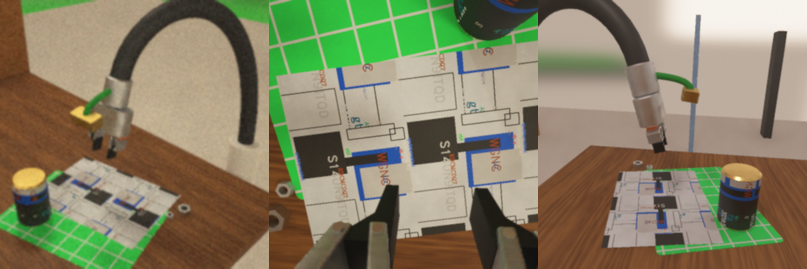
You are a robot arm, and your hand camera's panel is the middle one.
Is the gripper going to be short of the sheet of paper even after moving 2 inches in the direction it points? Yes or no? Yes.
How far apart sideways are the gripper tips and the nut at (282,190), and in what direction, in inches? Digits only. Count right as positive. -6.7
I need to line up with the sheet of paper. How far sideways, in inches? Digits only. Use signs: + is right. -0.1
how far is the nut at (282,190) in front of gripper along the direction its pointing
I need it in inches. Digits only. 3.8
